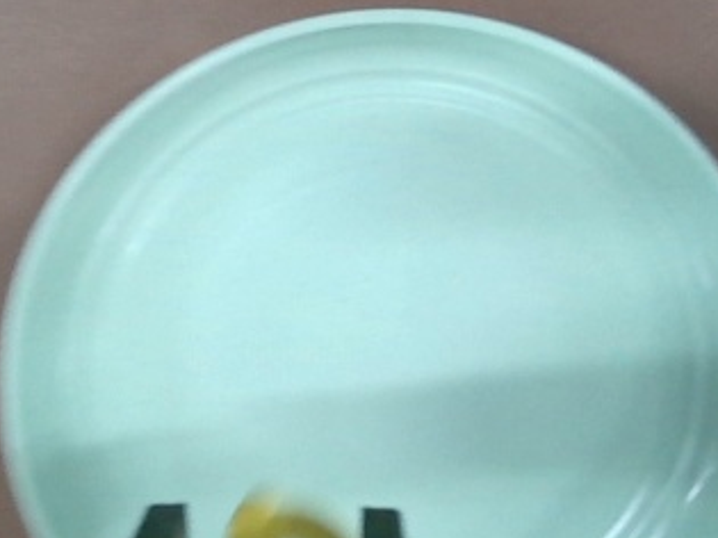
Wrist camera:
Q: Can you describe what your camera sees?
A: A mint-green plate sits on a brown surface, with two dark gripper fingertips and a blurry yellow object between them at the bottom edge.
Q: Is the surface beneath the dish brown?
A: Yes, the surface under it is brown.
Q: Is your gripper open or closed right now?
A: Open, with its fingers apart.
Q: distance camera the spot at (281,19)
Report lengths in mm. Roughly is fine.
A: Around 230 mm
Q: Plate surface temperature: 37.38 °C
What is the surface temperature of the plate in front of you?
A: The plate's surface temperature is 37.38 °C.
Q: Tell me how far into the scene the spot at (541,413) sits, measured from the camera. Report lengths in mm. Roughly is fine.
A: Around 246 mm
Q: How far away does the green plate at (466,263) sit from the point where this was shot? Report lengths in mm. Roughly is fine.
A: Around 237 mm
